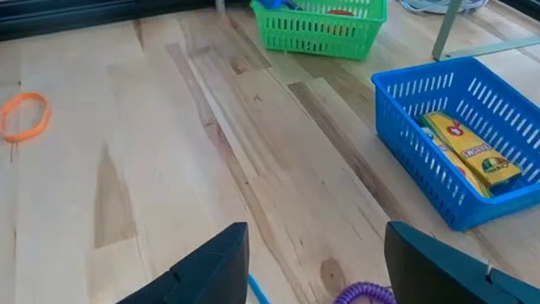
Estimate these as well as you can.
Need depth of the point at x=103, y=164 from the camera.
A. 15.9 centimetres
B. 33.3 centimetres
B
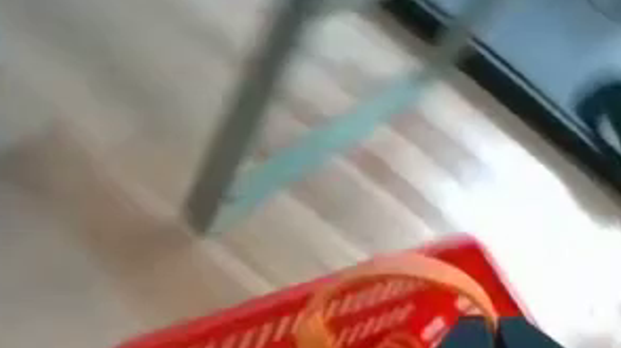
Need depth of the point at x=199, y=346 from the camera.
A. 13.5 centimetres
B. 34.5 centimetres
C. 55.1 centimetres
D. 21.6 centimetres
D
